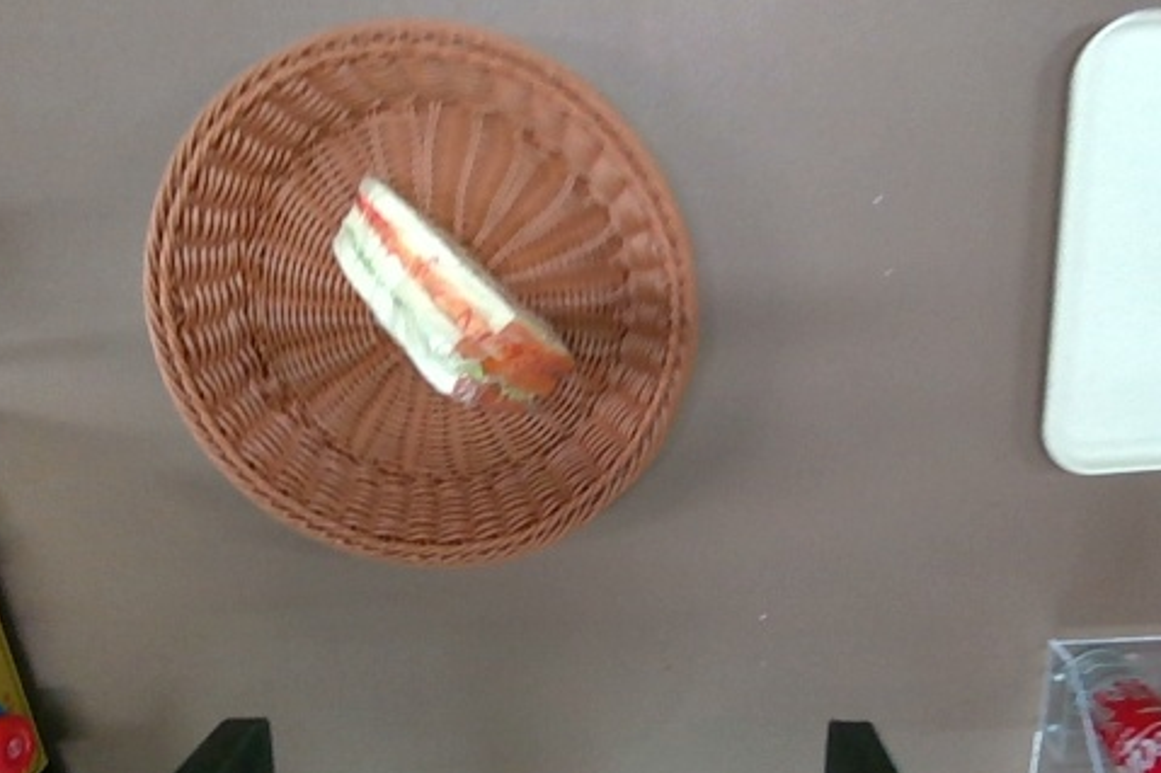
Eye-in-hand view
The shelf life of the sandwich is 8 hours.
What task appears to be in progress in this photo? The gripper appears to be engaged in picking up a sandwich from a basket or placing it there.
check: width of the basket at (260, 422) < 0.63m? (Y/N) Y
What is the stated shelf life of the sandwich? 8 hours
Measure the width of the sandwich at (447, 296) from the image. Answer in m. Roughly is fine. I'd estimate 0.05m.
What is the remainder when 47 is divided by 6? The remainder is 5.
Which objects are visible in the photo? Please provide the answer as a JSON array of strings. ["round wicker basket", "sandwich", "white rectangular tray", "clear plastic container", "red can-like object", "yellow object with a red round part", "black gripper fingers"]
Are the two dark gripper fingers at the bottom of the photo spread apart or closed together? The two gripper fingers are spread apart.
